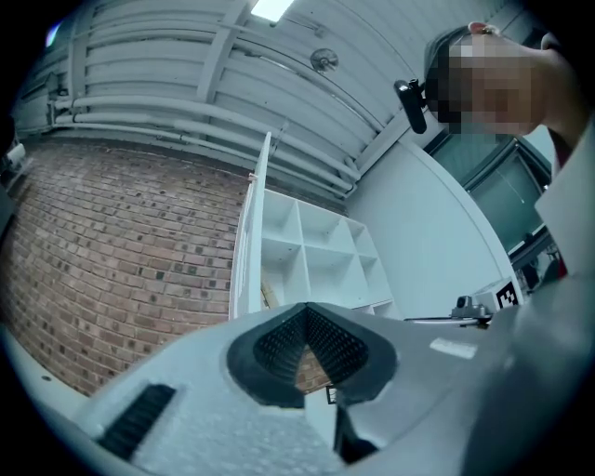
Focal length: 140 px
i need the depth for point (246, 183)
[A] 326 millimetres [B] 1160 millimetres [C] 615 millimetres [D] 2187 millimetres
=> B
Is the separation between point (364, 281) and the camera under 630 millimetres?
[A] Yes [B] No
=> B
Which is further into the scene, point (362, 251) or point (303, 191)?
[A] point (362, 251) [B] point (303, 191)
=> B
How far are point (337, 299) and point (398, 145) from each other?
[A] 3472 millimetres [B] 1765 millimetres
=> B
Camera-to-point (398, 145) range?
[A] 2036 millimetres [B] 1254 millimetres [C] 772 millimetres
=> B
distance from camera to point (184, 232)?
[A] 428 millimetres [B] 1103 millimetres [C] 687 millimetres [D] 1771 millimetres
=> C
